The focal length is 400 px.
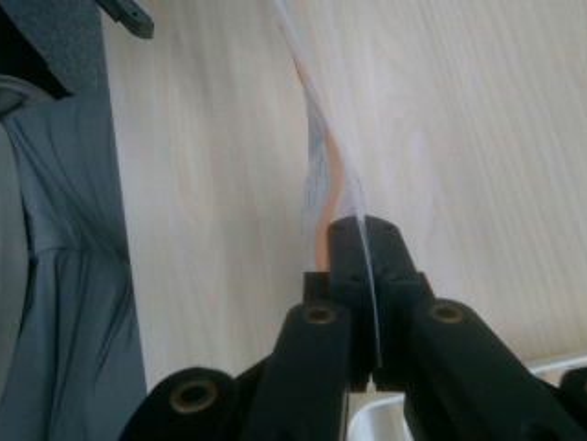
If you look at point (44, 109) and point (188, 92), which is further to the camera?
point (44, 109)

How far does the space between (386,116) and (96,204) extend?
30.1 cm

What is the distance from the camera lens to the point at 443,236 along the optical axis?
0.322 metres

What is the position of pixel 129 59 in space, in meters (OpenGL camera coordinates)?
(-0.146, 0.144, -0.367)

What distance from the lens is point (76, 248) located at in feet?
1.268

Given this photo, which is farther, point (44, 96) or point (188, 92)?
point (44, 96)

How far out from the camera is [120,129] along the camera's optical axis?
14.02 inches

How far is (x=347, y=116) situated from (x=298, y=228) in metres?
0.109

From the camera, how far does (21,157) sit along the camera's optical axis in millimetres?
410

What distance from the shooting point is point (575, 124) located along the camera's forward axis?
331mm

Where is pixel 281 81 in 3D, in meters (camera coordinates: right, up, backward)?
(-0.010, 0.124, -0.358)

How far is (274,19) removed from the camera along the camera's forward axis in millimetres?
369

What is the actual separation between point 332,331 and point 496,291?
29.2 cm

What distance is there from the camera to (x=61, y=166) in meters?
0.415

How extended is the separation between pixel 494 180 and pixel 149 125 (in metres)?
0.301

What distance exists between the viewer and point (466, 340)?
6.2 centimetres

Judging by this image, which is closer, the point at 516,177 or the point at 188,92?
the point at 516,177
